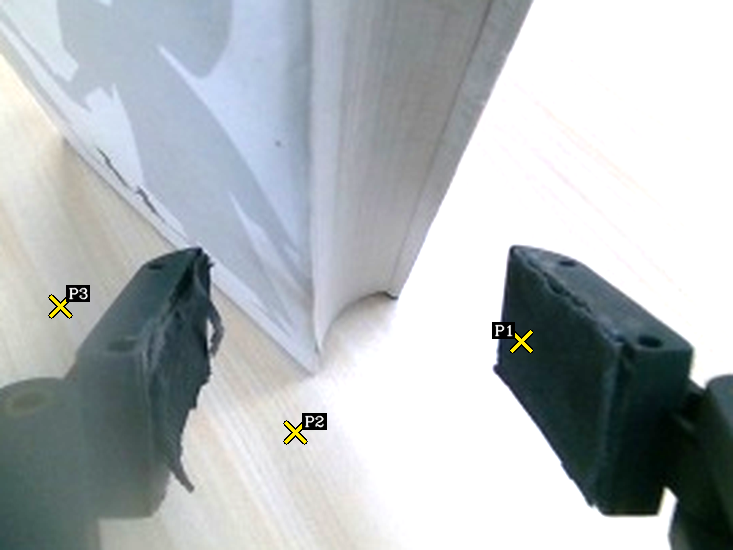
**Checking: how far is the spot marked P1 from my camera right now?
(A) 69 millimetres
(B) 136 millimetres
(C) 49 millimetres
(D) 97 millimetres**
(D)

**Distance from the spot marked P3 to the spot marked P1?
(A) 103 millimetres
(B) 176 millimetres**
(B)

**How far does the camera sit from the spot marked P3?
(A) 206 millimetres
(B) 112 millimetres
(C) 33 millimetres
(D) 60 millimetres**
(A)

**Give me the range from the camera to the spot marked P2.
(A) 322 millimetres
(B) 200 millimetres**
(B)

